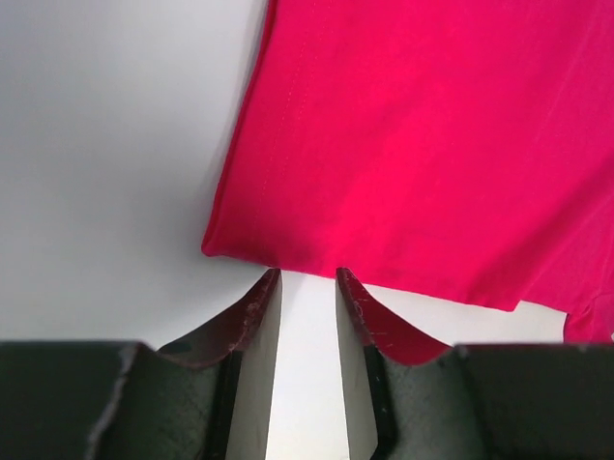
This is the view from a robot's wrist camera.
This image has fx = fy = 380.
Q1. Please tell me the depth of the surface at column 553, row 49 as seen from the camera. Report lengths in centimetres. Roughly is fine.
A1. Approximately 22 centimetres.

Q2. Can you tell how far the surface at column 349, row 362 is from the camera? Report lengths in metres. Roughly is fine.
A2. Approximately 0.09 metres.

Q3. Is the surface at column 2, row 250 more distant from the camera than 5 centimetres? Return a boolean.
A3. true

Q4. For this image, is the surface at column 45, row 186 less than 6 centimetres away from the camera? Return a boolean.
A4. false

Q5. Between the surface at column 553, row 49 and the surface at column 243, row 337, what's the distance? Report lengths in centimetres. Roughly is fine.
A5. It's about 25 centimetres.

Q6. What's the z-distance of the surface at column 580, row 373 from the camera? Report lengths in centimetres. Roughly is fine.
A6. The surface at column 580, row 373 sits about 3 centimetres away.

